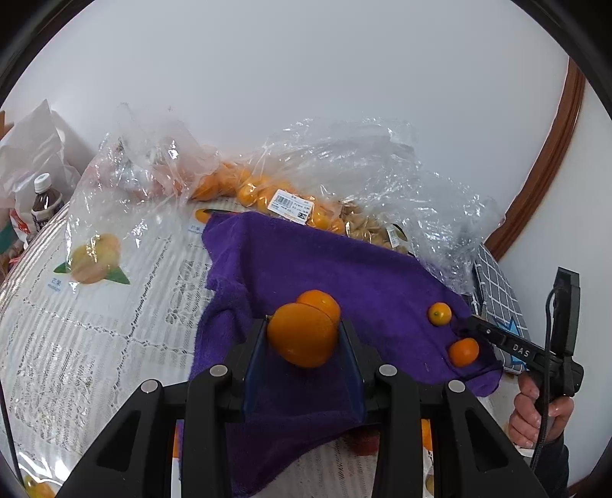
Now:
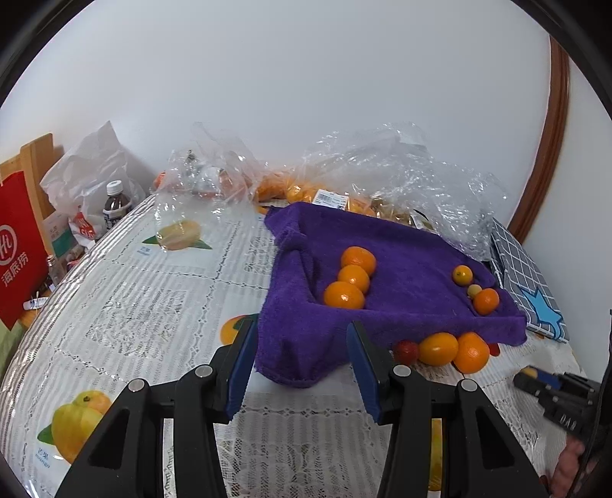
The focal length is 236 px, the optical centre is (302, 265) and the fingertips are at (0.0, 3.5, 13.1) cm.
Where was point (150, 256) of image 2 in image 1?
[60, 294]
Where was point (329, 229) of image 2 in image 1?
[284, 251]
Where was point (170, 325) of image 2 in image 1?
[83, 408]
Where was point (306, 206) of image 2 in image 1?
[257, 219]
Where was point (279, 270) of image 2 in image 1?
[204, 342]
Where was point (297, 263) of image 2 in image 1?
[227, 333]
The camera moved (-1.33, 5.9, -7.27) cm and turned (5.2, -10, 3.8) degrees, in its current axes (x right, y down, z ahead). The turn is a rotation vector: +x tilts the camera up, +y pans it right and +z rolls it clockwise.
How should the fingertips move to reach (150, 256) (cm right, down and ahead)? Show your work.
Same point in image 1: (60, 294)
Lens distortion: too large to triangulate
Depth by eye ≈ 21.9 cm
Right of the camera ≈ -16.6 cm
Down from the camera ≈ -0.9 cm
Offset = (right, down, depth) − fingertips = (-16.6, -0.9, 21.9) − (0.0, 3.5, 13.1) = (-16.6, -4.4, 8.8) cm
Between the fingers? no
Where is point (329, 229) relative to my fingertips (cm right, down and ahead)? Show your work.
Same point in image 1: (284, 251)
Lens distortion: small
With the camera's turn undone = (284, 251) rotated by (-5.2, 10, -3.8) degrees = (325, 272)
Parallax in y = 272 − 229 = 43 px
Pixels from centre = 272 − 265 = 7 px
Depth = (focal length × move down − pixels from centre × move ahead) / parallax = (236 × 5.9 − 7 × (-7.27)) / 43 = (1392.4 − (-50.89)) / 43 = 1443.29 / 43 = 33.6 cm
Right of the camera = (x − centre x) × depth / focal length = (329 − 302) × 33.6 / 236 = 3.8 cm
Down from the camera = (y − centre y) × depth / focal length = (229 − 265) × 33.6 / 236 = -5.1 cm
Offset = (right, down, depth) − fingertips = (3.8, -5.1, 33.6) − (0.0, 3.5, 13.1) = (3.8, -8.6, 20.5) cm
Between the fingers? no
